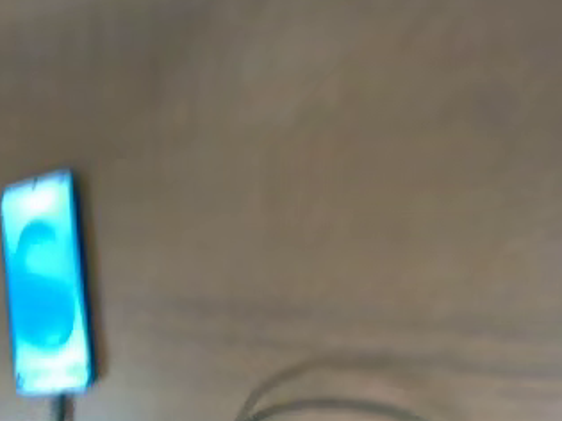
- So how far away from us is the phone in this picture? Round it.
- 0.43 m.
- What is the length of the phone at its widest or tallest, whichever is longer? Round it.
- 0.16 m.
